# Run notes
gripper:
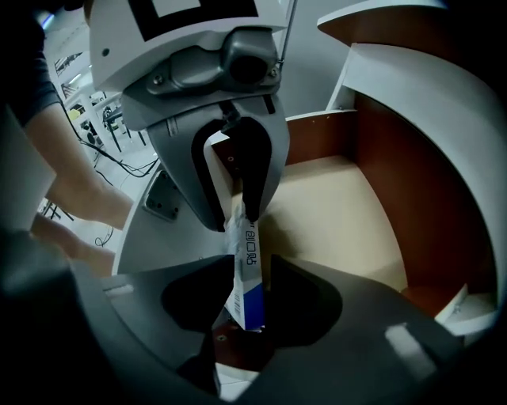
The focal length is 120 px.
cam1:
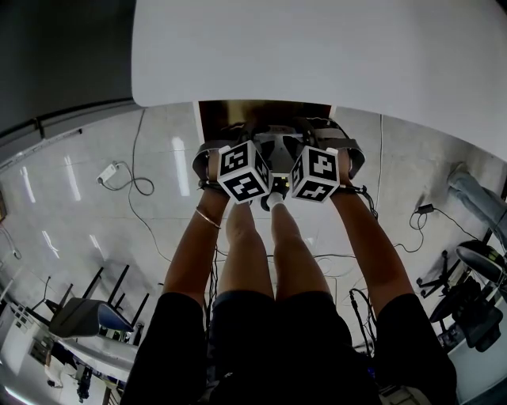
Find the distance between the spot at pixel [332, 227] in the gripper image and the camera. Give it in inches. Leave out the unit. 6.5
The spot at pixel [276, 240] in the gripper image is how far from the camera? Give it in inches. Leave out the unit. 7.3
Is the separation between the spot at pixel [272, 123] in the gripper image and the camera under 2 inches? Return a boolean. false
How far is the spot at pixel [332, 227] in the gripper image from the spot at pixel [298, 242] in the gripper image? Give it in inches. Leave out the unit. 2.3
